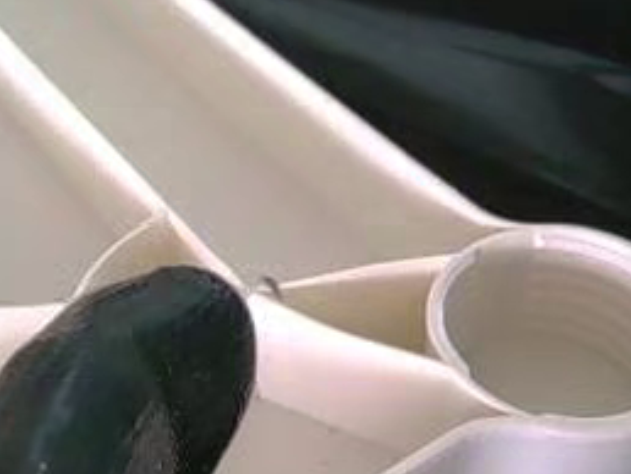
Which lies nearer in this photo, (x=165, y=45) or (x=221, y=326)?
(x=221, y=326)

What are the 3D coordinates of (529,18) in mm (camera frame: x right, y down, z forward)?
(80, -82, 369)

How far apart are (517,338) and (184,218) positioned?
0.307ft

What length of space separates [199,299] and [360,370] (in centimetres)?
11.4

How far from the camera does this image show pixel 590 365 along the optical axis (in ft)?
0.739

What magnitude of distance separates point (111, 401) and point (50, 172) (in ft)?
0.719

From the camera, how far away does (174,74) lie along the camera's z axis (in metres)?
0.313

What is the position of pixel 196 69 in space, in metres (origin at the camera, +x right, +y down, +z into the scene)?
(-0.035, -0.050, 0.303)

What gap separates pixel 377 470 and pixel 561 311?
59 mm

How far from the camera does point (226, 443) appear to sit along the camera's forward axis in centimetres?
9.8

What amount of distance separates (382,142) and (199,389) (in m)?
0.176

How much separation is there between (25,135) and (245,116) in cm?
6.3

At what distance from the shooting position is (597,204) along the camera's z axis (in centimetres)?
29.5

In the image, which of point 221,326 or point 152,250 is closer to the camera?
point 221,326

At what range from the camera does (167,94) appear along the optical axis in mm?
307

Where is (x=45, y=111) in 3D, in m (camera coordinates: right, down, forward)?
(-0.073, -0.034, 0.281)

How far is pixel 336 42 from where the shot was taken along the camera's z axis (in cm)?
36.1

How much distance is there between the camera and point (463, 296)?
0.222 meters

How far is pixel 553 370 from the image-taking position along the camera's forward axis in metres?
0.224

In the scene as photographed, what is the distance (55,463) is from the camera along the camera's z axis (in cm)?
6.7
